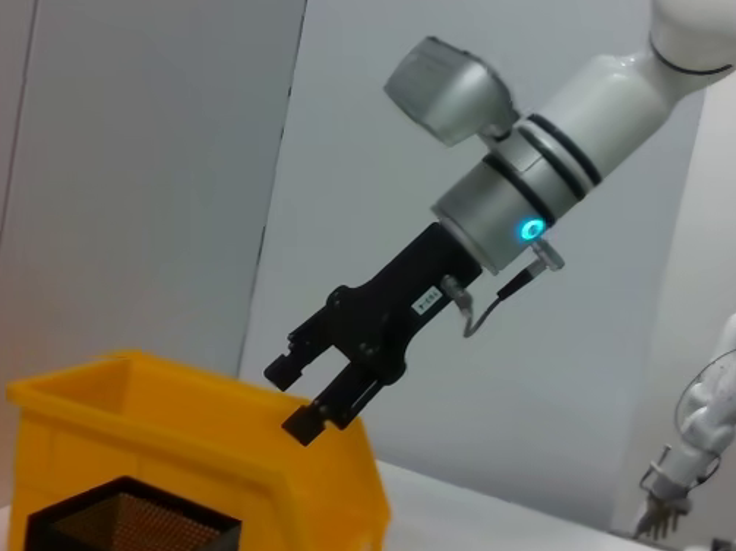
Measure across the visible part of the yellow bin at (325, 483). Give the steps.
Real size ≈ 23.6 cm
Opposite edges: (18, 454), (383, 492)
Apparent size = √((383 − 18)² + (492 − 454)²) = 367 px
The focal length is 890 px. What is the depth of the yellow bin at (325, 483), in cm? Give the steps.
Depth = focal length × real size / apparent size = 890 × 23.6 / 367 = 57.2 cm
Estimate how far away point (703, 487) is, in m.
2.43
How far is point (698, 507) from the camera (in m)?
2.43
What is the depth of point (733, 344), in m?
2.03
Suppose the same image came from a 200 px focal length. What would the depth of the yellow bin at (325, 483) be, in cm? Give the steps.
Depth = focal length × real size / apparent size = 200 × 23.6 / 367 = 12.9 cm
